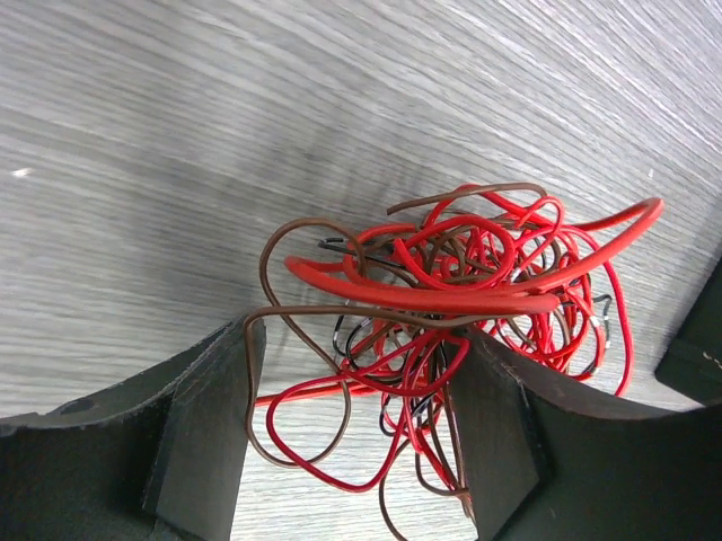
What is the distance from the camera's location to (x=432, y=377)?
0.15m

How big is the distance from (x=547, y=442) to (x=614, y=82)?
181mm

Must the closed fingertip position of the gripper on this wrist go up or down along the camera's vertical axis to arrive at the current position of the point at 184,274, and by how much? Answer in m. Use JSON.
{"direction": "up", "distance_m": 0.018}

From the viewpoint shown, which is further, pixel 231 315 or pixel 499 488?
pixel 231 315

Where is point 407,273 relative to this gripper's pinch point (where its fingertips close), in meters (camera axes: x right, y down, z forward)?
(0.020, -0.018, 0.013)

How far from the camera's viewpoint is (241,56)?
125mm

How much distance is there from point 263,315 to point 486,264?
77 mm

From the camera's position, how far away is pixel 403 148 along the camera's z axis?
0.513 feet

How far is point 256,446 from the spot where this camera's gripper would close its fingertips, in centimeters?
5.5

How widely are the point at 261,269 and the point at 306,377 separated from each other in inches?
1.97

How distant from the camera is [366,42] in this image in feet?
0.46

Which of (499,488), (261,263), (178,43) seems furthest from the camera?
(261,263)

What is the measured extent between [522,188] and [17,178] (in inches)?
6.65

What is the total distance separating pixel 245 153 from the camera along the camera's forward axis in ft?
0.44

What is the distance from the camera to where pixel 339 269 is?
15.1cm

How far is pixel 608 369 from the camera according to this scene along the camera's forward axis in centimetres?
26.4

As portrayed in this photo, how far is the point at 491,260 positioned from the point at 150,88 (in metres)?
0.12

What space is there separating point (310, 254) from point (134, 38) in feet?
0.26

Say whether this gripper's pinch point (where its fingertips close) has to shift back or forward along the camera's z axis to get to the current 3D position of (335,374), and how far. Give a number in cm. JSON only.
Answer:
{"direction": "forward", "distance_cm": 2.4}

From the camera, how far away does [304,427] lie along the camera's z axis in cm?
17.7

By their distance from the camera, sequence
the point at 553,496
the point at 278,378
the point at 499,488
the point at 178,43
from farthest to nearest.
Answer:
the point at 278,378 → the point at 178,43 → the point at 499,488 → the point at 553,496

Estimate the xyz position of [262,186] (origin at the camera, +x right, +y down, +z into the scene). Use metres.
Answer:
(-0.031, -0.027, 0.139)

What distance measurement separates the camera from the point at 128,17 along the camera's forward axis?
0.362 feet

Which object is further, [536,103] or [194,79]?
[536,103]

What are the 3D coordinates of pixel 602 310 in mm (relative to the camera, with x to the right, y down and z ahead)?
(132, 21, 241)

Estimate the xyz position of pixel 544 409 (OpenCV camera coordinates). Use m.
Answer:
(0.031, 0.023, 0.074)
